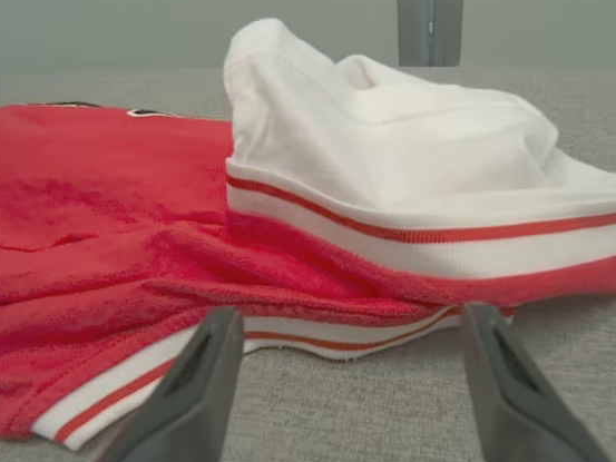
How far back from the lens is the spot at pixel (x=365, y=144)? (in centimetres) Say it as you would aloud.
Seventeen centimetres
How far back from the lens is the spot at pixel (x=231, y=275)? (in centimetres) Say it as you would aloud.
Eighteen centimetres
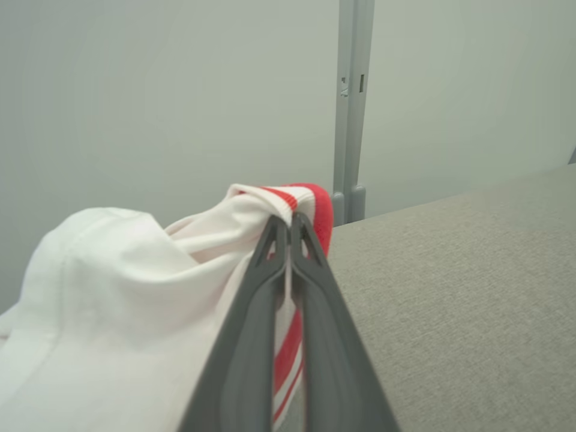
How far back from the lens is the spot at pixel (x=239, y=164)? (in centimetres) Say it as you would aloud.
Fifty-eight centimetres
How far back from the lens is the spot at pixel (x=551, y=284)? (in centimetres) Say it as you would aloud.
Thirty centimetres
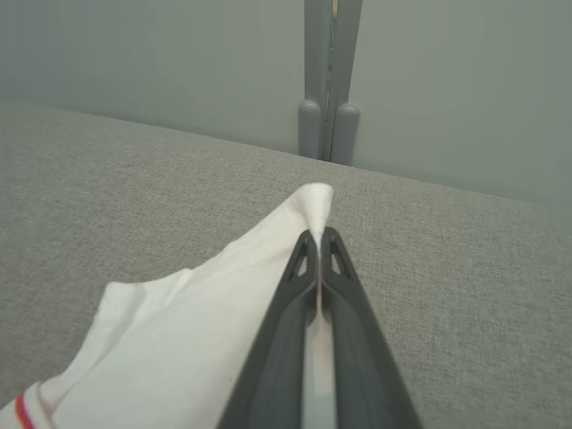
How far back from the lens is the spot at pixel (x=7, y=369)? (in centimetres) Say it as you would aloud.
Fifteen centimetres
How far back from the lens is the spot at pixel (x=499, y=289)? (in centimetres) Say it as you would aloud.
Eighteen centimetres
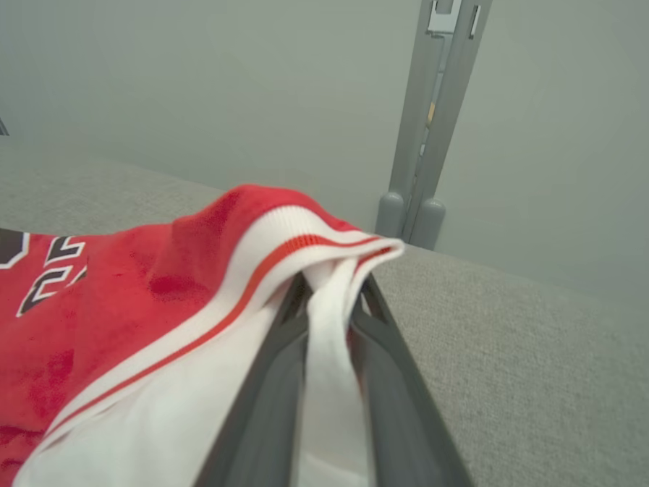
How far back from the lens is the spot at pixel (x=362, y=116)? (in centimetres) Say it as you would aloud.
Fifty-three centimetres
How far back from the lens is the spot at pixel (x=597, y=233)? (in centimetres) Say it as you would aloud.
Fifty centimetres
